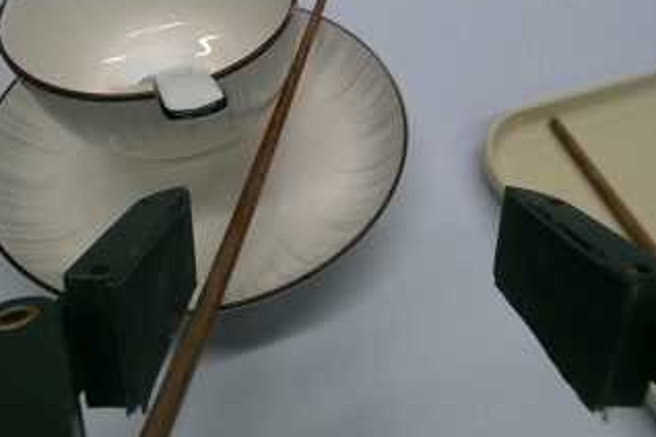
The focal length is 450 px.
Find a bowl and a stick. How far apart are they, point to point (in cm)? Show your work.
Bowl: pixel (149, 29), depth ≈ 21.8 cm
Stick: pixel (188, 351), depth ≈ 13.1 cm
Offset across the image ≈ 13.2 cm
Depth offset = 21.8 − 13.1 = 8.7 cm
Total distance = √(offset across the image² + depth offset²) = √(13.2² + 8.7²) = 15.8 cm
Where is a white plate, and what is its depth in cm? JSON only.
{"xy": [56, 188], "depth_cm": 19.9}
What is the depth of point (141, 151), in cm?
17.2
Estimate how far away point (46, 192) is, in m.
0.196
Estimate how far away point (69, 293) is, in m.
0.065
